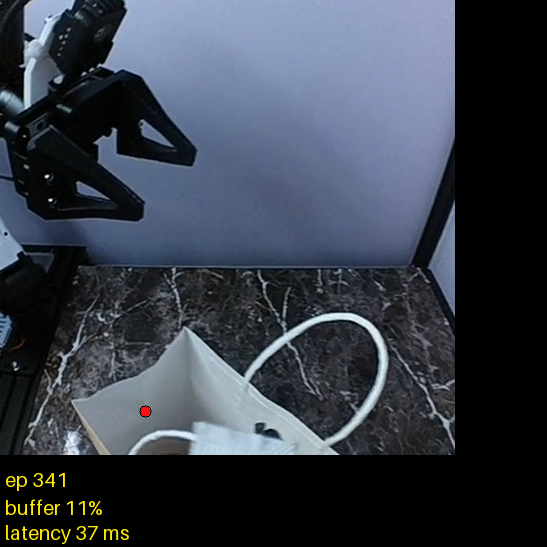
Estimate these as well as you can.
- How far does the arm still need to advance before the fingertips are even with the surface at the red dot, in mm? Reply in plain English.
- 155 millimeters more.
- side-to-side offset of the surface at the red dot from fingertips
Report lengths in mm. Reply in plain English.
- Approximately 78 millimeters left.
